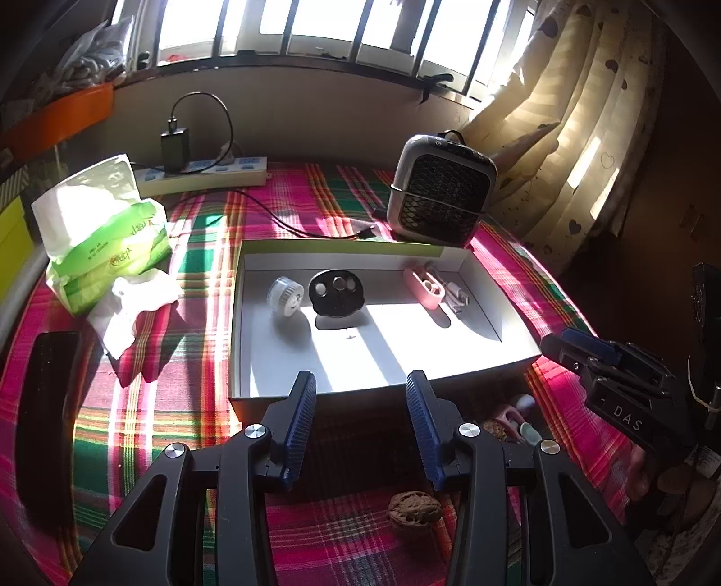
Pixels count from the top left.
(1) From where this photo was taken, how far away is the spot at pixel (303, 242)?
Solution: Approximately 0.24 meters.
(2) Is the camera closer to the spot at pixel (544, 238) than to the spot at pixel (490, 104)? Reply YES or NO.
Solution: NO
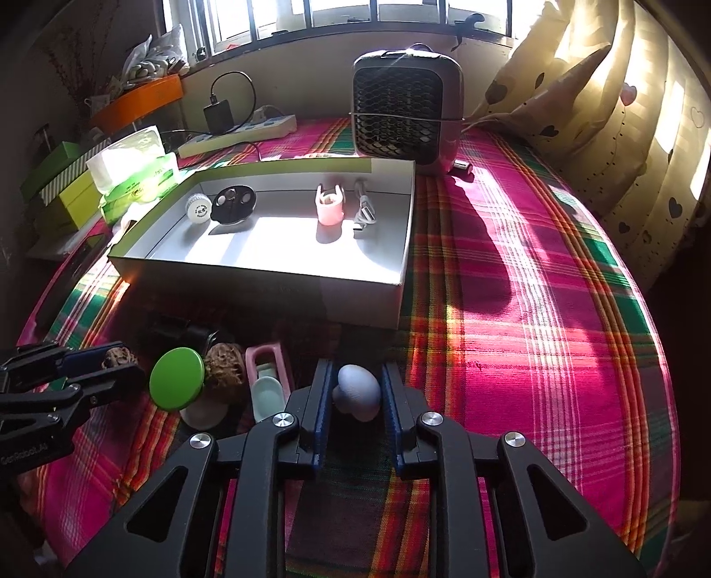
(3) From where this photo was taken, how far away is the spot at pixel (235, 455)?
Solution: Approximately 0.07 meters.
(4) Is the camera closer to the spot at pixel (276, 305) than to the spot at pixel (350, 465)? Reply YES or NO.
Solution: NO
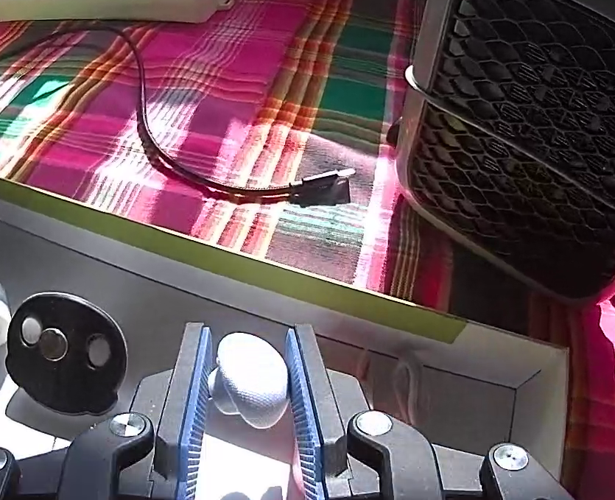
(5) From where this photo was taken, how far away is the spot at pixel (334, 437)?
Solution: Approximately 0.08 meters.
(6) Is the camera closer to the spot at pixel (89, 341) than to the spot at pixel (153, 110)? Reply YES or NO.
Solution: YES
